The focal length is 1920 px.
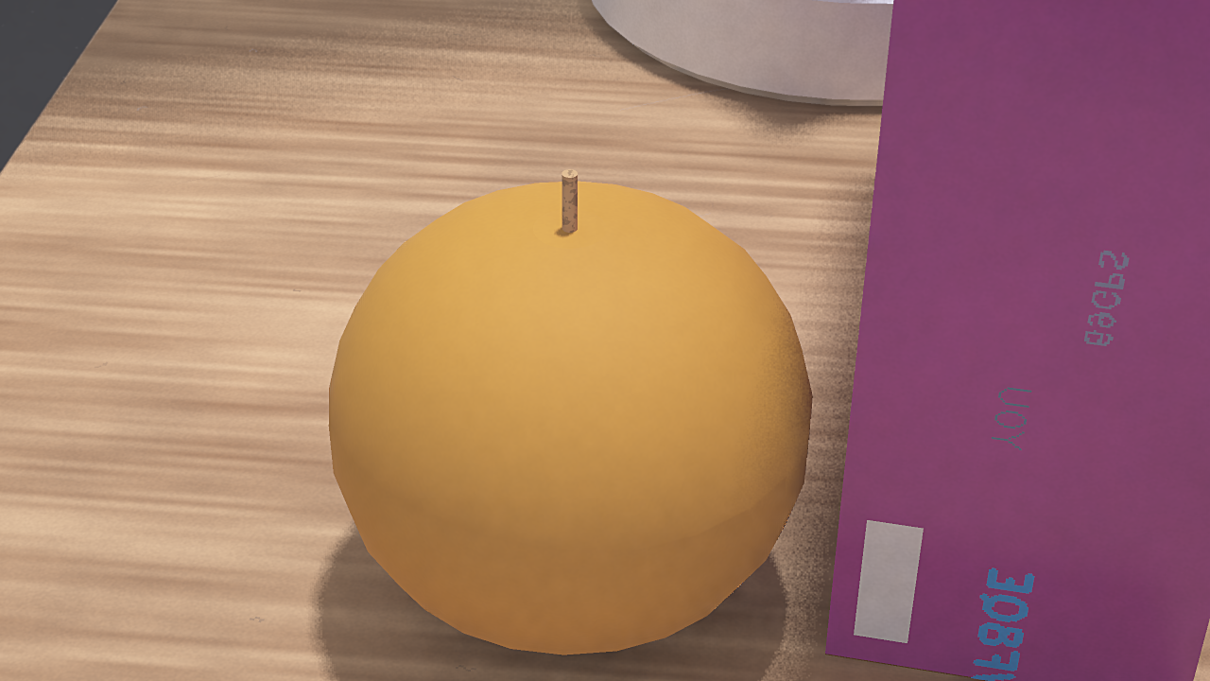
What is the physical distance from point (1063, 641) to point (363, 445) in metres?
0.121

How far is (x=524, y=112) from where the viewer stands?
49.2 cm

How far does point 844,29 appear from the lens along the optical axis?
0.479 metres

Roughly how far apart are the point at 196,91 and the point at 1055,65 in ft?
0.960

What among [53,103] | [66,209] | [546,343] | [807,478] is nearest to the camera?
[546,343]

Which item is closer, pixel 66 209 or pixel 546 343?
pixel 546 343

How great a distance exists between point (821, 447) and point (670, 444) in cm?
9.7

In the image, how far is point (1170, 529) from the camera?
0.303m

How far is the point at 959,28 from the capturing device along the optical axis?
262 millimetres

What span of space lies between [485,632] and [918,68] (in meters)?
0.116

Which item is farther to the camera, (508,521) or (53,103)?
(53,103)

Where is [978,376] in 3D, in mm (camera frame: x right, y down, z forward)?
(57, 6, 294)

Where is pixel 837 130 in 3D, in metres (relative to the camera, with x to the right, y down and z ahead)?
(0.059, -0.053, 0.486)

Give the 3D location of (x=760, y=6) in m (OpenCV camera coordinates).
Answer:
(0.039, -0.084, 0.481)

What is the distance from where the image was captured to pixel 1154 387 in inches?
11.35

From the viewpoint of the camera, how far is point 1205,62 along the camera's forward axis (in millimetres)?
257

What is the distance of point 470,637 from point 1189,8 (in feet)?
0.537

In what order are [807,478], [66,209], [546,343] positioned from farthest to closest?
[66,209] > [807,478] > [546,343]

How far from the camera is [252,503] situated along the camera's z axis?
367 millimetres

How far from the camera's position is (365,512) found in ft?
1.017

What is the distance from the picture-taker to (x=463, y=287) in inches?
11.80

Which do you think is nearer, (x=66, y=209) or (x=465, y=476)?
(x=465, y=476)
